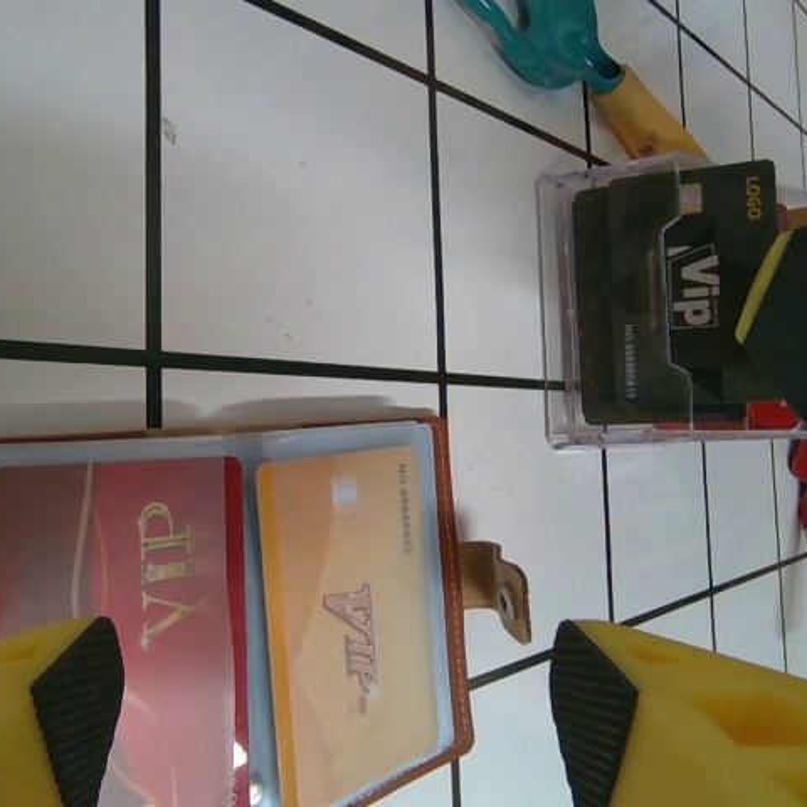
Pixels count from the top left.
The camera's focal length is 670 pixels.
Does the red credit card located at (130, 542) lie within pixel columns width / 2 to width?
No.
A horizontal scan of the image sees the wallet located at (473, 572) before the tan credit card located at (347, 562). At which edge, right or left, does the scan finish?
Left.
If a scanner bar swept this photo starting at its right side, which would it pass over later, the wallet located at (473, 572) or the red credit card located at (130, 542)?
The red credit card.
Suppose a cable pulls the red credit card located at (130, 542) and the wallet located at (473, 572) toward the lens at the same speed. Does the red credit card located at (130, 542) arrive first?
Yes.
